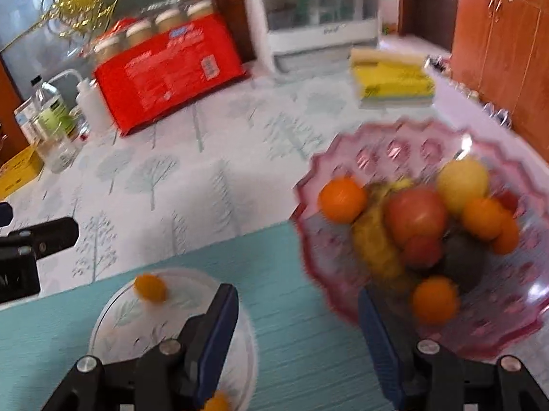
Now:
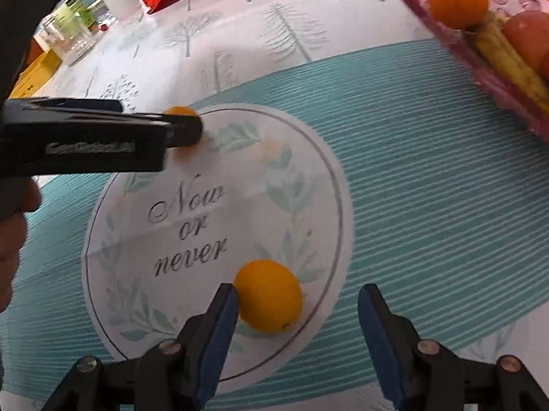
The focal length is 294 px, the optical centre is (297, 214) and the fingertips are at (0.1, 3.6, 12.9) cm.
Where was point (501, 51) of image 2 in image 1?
[369, 243]
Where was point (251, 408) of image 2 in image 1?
out of view
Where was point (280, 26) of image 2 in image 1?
[222, 190]
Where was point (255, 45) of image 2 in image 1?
[203, 209]
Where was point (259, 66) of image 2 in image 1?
[204, 234]
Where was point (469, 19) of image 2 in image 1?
[346, 219]
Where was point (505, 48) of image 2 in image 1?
[374, 237]
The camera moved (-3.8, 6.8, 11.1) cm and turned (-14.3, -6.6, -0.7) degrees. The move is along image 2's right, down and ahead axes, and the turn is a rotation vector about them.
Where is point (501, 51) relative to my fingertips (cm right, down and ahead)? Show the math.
Match in image 1: (369, 243)
Lens distortion: too large to triangulate
Depth by eye: about 13.2 cm
Right of the camera: about 13.0 cm
Down from the camera: about -10.4 cm
Offset = (right, down, depth) - fingertips = (13.0, -10.4, 13.2) - (0.1, 3.6, 12.9) = (12.9, -14.0, 0.3) cm
If I closed now, would that point be between the fingertips? no
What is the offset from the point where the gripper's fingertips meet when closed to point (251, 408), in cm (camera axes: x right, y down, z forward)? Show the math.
Match in image 1: out of view, so can't triangulate
Depth by eye: about 12.5 cm
Right of the camera: about -2.3 cm
Down from the camera: about 10.0 cm
Offset = (right, down, depth) - fingertips = (-2.3, 10.0, 12.5) - (0.1, 3.6, 12.9) = (-2.4, 6.4, -0.4) cm
If I closed now, would that point be between the fingertips? no
